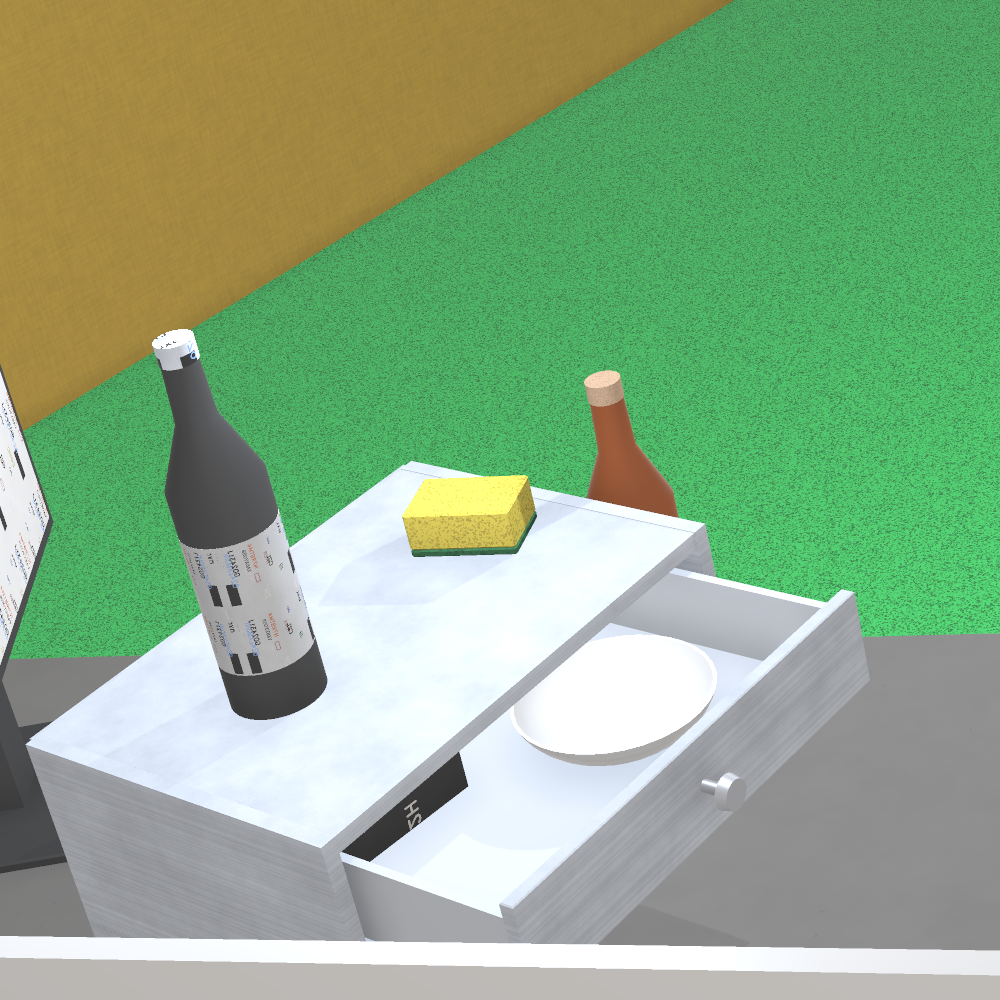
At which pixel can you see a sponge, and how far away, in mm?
[470,516], 2122 mm

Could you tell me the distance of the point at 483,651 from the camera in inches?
79.13

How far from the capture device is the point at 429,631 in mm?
2052

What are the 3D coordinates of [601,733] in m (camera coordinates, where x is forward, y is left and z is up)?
(2.047, -0.078, -0.179)

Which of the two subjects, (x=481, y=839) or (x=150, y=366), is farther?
(x=150, y=366)

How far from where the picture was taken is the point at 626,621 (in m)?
2.179

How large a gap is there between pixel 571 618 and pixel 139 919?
0.407 metres

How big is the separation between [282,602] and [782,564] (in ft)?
6.845

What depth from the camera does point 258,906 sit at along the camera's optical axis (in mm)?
1925

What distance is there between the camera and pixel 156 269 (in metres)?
5.117

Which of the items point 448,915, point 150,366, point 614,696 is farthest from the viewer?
point 150,366

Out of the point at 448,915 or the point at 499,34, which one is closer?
the point at 448,915

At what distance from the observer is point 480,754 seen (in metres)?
2.064

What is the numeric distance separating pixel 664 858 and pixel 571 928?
10.4 cm

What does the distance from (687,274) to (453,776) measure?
3.012 m

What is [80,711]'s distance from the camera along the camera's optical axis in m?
2.059

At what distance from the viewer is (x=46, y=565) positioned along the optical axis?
4.463m

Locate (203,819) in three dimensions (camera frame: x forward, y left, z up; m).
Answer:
(1.914, 0.213, -0.229)
